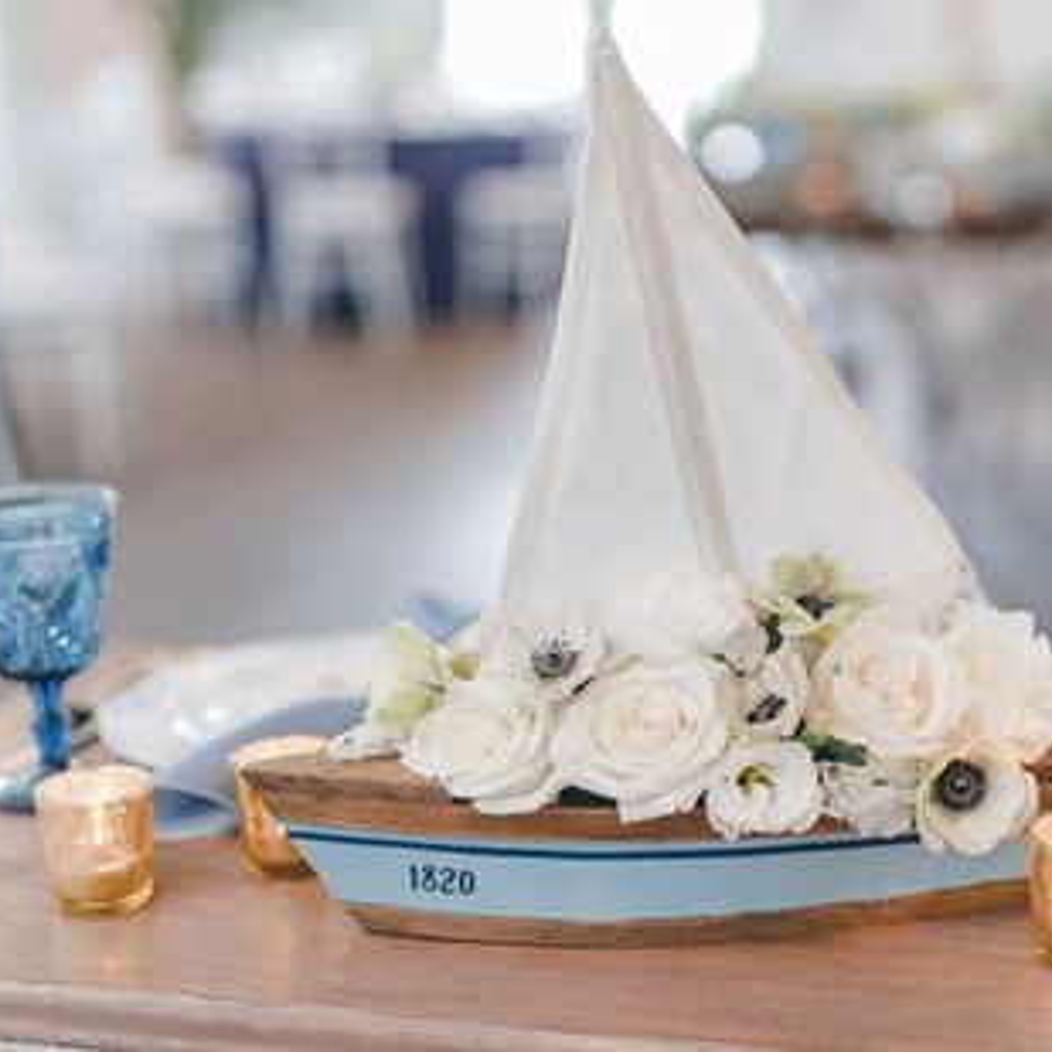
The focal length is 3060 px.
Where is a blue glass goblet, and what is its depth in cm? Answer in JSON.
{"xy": [35, 600], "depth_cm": 143.1}
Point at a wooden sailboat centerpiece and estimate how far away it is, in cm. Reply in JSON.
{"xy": [696, 641], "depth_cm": 124.6}
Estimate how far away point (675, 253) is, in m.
1.30
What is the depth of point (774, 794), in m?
1.23
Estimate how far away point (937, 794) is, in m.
1.25
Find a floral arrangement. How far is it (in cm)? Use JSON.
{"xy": [740, 706], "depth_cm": 124.4}
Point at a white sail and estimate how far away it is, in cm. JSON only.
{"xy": [692, 403], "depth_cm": 129.7}
